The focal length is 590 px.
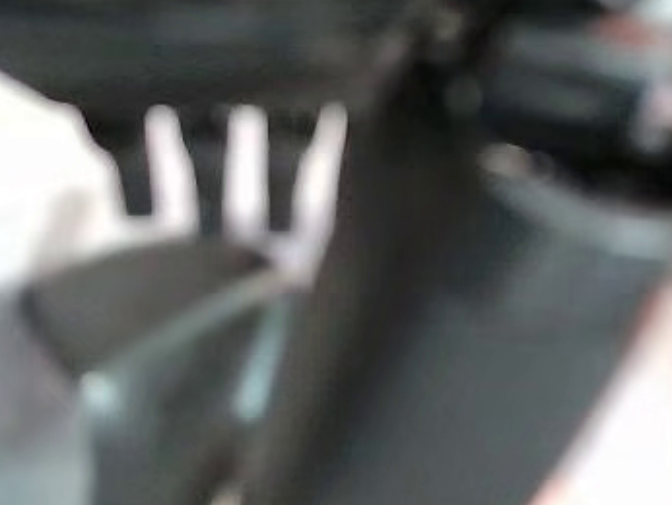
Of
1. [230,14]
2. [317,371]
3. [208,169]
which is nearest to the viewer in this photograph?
[230,14]

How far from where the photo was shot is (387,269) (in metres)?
0.066

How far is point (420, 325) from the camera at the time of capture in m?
0.065

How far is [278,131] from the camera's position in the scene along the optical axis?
124mm

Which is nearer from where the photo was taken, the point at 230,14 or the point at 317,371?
the point at 230,14

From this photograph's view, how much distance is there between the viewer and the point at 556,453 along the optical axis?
2.94 inches

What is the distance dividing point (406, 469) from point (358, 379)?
1.4 centimetres

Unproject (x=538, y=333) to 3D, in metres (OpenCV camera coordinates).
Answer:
(0.020, 0.008, 0.061)

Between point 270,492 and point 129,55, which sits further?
point 270,492

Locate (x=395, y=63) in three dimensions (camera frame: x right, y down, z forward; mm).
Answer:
(6, -20, 64)

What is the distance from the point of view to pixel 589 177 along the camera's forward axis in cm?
5.9

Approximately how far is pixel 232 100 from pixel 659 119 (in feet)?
0.146

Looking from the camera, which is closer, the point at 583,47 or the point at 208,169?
the point at 583,47

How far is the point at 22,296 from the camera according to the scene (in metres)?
0.467

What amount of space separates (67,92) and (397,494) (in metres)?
0.066

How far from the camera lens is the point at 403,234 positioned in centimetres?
6.4

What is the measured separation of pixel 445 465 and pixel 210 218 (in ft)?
0.340

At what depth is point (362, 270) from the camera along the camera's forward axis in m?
0.070

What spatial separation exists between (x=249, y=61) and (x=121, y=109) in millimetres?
26

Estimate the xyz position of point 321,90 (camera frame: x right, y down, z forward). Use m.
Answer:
(-0.002, -0.019, 0.070)

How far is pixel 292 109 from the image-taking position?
0.077m

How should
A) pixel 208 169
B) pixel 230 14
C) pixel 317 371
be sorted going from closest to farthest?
pixel 230 14 → pixel 317 371 → pixel 208 169

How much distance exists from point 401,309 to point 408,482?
0.027 m
